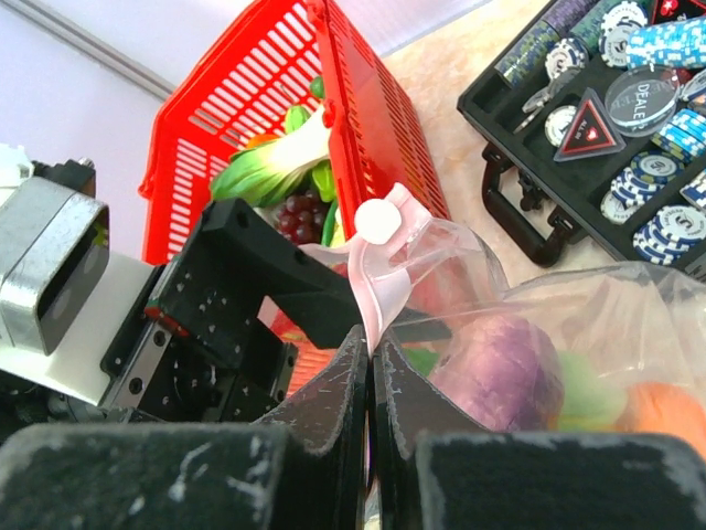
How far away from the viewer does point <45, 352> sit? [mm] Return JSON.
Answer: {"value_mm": 159}
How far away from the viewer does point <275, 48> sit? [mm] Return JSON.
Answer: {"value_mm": 619}
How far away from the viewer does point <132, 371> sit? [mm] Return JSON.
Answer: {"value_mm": 176}
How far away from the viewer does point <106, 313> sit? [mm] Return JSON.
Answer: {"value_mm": 181}
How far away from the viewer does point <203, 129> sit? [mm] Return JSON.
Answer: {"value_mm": 711}
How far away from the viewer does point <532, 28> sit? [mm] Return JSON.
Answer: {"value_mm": 502}
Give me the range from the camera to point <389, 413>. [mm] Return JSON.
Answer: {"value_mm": 82}
